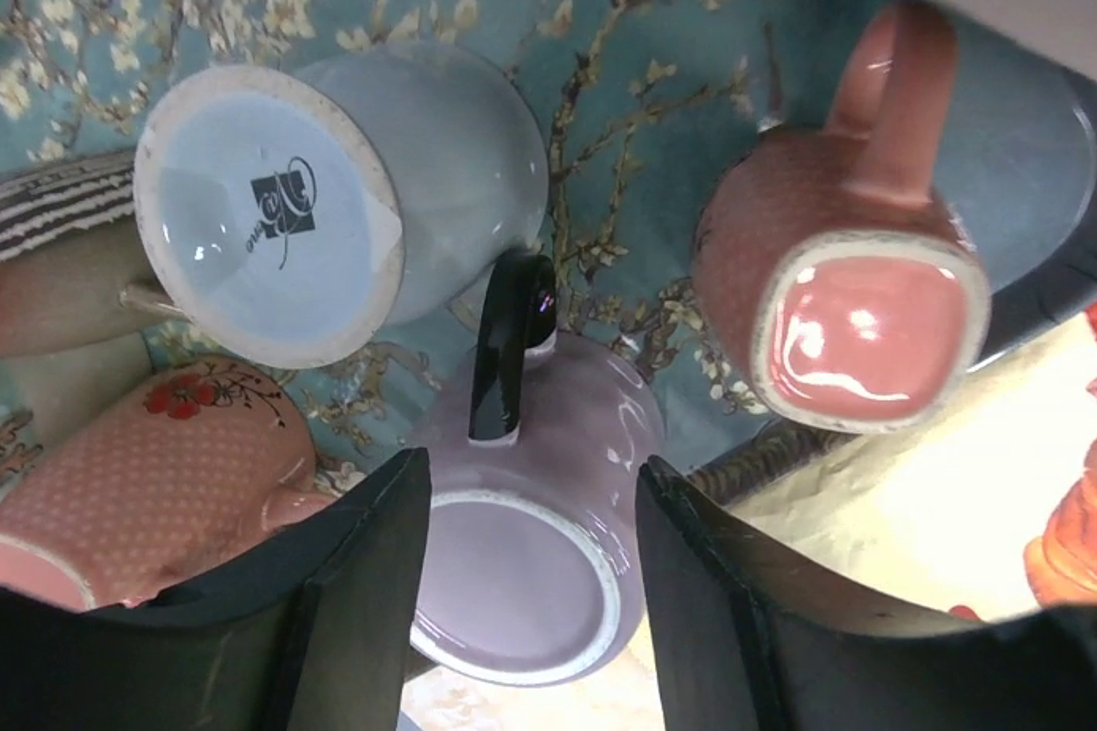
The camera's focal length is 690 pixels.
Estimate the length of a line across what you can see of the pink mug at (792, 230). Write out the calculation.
True span ≈ 5.9 cm
Edge pixels: (696, 244), (948, 209)
Span in the image = √((948 − 696)² + (244 − 209)²) = 254 px
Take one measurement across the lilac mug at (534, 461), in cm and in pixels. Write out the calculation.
True span ≈ 12.6 cm
Edge pixels: (508, 684), (555, 287)
Span in the image = √((555 − 508)² + (684 − 287)²) = 400 px
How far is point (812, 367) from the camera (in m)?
0.141
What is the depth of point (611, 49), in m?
0.205
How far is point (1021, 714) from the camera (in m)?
0.036
